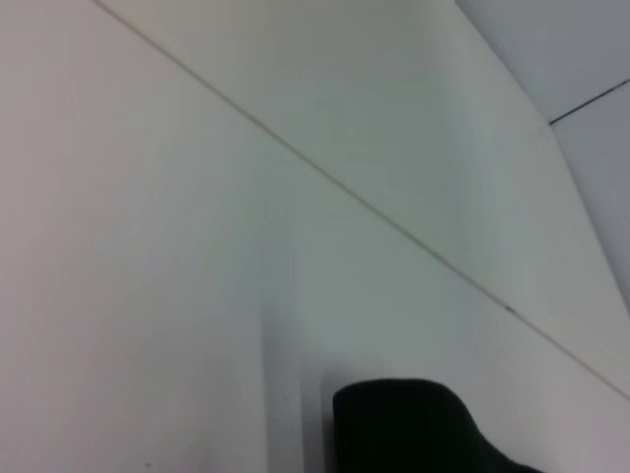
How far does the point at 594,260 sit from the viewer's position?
0.80 metres

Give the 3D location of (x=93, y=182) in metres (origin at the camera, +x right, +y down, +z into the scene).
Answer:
(-0.073, -0.019, 0.205)

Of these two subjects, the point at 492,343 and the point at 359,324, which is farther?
the point at 492,343

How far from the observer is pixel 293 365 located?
0.24 m

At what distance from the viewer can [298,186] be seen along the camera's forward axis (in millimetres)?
309

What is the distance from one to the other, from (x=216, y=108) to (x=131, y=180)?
0.08 meters

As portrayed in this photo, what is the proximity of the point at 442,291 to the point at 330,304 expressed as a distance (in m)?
0.13

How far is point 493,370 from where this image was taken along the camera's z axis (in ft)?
1.29

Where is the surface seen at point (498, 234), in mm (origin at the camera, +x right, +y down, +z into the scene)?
(169, -5, 535)

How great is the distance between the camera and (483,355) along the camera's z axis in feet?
1.28

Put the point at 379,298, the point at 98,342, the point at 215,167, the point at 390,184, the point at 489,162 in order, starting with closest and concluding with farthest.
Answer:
1. the point at 98,342
2. the point at 215,167
3. the point at 379,298
4. the point at 390,184
5. the point at 489,162

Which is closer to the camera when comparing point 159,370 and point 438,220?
point 159,370

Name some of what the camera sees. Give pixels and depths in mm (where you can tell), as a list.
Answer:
- black shirt (405,429)
- pale wall (551,60): 923 mm

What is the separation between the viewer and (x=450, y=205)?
1.552 ft

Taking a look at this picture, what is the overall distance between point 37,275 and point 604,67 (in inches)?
37.78

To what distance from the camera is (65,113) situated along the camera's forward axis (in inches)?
8.31

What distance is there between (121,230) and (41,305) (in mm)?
43

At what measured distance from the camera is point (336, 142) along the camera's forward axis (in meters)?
0.37
